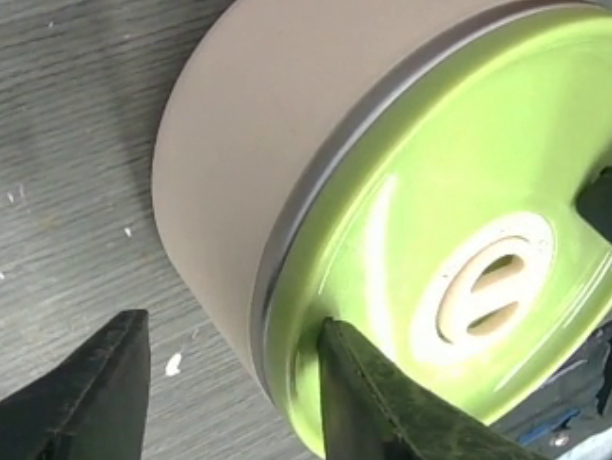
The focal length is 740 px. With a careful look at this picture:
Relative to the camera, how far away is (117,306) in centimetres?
20.8

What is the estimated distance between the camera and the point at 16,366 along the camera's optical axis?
0.649 ft

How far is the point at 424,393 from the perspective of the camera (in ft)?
0.340

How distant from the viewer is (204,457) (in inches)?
10.62

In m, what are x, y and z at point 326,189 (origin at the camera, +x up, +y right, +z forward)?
(0.007, 0.003, 0.133)

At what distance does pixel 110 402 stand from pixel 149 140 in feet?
0.318

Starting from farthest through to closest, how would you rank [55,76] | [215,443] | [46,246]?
1. [215,443]
2. [46,246]
3. [55,76]

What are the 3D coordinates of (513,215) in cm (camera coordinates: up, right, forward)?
(0.3, 4.4, 16.3)

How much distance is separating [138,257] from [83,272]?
0.052 feet

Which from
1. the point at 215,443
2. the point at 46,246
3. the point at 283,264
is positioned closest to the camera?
the point at 283,264

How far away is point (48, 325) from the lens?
0.646 ft

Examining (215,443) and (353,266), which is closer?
(353,266)

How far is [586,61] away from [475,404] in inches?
3.59

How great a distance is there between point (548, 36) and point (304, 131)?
0.152ft

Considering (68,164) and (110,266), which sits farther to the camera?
(110,266)

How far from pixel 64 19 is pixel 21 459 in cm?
11.0

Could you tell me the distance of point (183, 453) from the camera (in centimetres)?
26.2

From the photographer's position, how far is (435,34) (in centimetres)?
13.6

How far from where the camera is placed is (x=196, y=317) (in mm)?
228

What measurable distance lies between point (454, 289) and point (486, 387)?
0.140ft

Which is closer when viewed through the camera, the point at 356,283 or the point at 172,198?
the point at 356,283

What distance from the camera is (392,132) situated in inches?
5.12

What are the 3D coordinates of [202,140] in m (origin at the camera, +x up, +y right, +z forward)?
(0.020, -0.023, 0.161)
